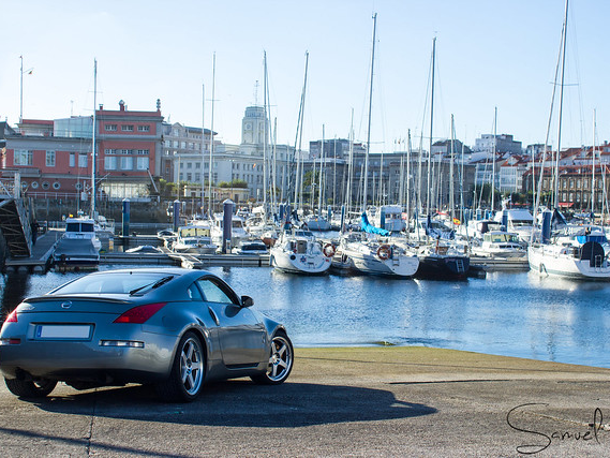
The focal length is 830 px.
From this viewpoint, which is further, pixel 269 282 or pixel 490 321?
pixel 269 282

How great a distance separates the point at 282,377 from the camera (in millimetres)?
11323

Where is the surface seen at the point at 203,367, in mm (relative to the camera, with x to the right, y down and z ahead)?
(-1158, 1572, 9393)

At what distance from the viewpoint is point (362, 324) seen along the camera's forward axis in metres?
35.6

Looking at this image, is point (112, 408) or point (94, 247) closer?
point (112, 408)

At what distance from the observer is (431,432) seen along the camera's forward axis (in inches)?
304

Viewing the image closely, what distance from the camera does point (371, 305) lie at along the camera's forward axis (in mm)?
43160

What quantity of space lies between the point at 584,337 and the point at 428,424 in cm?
2654

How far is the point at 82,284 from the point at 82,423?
2258 millimetres

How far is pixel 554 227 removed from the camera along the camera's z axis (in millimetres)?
71569

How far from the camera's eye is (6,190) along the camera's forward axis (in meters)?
43.5

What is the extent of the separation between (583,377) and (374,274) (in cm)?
4438

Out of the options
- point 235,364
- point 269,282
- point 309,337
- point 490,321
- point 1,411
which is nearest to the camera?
point 1,411

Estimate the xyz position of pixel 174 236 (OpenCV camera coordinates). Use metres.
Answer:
(-12.37, 0.71, 78.17)

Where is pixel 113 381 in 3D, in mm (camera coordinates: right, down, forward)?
(-2000, 1587, 8619)

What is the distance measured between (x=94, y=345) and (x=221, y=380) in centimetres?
221

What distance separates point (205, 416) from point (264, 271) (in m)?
50.8

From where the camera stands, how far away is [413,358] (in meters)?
16.4

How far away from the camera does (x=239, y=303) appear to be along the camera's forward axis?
10.8 meters

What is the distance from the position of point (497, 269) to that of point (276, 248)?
17554 millimetres

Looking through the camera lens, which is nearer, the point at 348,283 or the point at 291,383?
the point at 291,383

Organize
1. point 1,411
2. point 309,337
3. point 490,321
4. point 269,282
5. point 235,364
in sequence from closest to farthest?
1. point 1,411
2. point 235,364
3. point 309,337
4. point 490,321
5. point 269,282

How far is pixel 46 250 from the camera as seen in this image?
6151 cm
